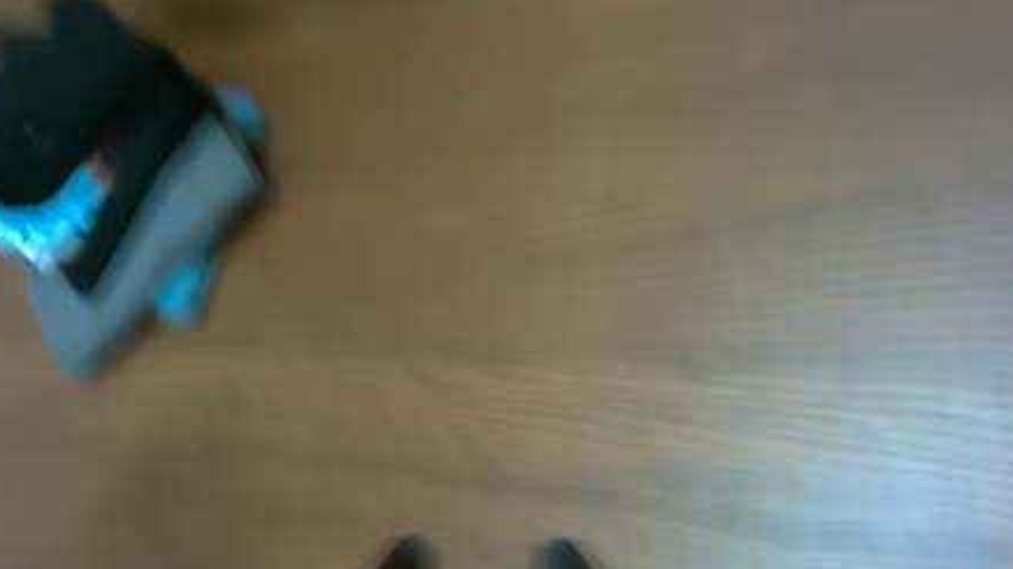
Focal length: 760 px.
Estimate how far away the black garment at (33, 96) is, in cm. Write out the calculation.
Physical size ≈ 11.4 cm
Endpoints: (0, 64), (88, 151)
Apparent size = sqrt((88 - 0)^2 + (151 - 64)^2) = 124 px
Distance from the camera = focal length * physical size / apparent size = 760 * 11.4 / 124 = 69.9 cm
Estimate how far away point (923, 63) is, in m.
0.45
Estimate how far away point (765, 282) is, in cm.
45.1
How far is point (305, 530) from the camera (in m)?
0.56
